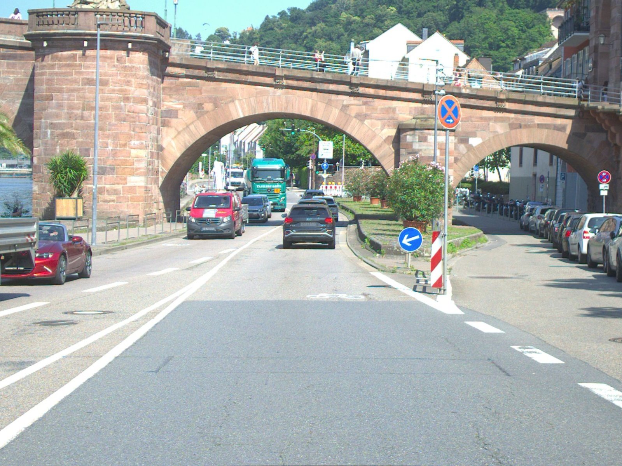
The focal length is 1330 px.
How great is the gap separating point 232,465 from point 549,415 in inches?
115

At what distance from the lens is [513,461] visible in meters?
8.13

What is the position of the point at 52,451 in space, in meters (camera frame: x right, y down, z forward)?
(-1.62, 1.36, 8.34)

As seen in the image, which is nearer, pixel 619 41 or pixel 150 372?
pixel 150 372

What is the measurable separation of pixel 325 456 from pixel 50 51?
181 ft

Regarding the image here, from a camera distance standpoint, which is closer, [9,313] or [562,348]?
[562,348]

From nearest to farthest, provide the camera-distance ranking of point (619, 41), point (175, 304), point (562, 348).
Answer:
point (562, 348), point (175, 304), point (619, 41)

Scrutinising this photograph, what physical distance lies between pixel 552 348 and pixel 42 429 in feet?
23.3

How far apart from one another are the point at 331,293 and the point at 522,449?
15.2 meters

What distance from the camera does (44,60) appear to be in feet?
214

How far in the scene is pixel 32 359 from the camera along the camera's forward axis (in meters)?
13.4

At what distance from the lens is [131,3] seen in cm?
6148

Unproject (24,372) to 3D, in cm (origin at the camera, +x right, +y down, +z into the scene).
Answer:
(-264, 128, 1232)

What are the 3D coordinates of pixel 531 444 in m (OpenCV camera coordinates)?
(1.43, 1.36, 8.63)

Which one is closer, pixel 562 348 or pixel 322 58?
pixel 562 348

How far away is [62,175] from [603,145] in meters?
25.7

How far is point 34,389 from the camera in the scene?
11.1 metres

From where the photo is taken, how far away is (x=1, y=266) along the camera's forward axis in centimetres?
2012

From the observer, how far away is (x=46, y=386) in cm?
1145

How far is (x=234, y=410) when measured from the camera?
10039 millimetres

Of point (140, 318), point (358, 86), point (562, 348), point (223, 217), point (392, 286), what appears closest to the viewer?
point (562, 348)

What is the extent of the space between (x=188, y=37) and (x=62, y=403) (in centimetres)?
5598

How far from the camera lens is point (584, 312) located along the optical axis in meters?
19.6
